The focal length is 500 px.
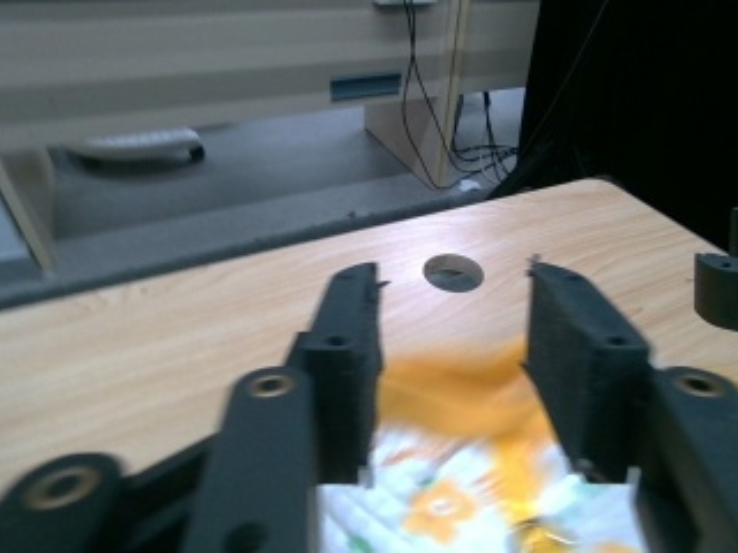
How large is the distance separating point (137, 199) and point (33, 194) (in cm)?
28.0

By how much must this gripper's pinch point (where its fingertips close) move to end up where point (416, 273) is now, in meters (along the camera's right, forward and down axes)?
(0.021, 0.292, -0.010)

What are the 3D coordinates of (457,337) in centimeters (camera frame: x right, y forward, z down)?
(6.3, 34.8, 4.3)

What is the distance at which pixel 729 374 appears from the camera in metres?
0.322

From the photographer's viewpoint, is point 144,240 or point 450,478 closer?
point 450,478

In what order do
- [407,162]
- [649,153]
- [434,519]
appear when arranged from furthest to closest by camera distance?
1. [407,162]
2. [649,153]
3. [434,519]

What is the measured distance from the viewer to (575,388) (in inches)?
2.98

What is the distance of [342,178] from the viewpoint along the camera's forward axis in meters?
1.694

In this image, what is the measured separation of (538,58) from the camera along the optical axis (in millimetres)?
1248

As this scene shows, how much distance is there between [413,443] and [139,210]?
1.437 meters

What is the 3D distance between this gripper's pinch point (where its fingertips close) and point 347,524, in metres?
0.180

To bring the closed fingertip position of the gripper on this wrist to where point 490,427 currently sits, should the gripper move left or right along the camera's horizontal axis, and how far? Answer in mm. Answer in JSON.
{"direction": "right", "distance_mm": 54}

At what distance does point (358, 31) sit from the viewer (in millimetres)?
1265

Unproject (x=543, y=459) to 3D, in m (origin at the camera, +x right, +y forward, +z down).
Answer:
(0.098, 0.274, 0.103)

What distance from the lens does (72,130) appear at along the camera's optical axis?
1.175m

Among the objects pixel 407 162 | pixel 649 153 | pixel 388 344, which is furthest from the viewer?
pixel 407 162

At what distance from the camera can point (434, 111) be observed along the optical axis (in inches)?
59.18

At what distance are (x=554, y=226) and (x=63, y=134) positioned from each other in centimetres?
115.2

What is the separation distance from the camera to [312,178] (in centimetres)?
168.8

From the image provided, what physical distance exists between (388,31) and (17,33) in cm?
80.3

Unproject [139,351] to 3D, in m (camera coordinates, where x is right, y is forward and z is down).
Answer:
(-0.149, 0.336, 0.049)

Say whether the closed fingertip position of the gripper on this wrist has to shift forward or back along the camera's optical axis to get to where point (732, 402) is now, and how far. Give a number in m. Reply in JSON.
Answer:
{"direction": "back", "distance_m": 0.053}

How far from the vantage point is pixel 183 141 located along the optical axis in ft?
5.603

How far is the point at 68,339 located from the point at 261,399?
0.329 m

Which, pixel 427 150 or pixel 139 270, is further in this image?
pixel 427 150

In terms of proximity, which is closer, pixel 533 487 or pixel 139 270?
pixel 533 487
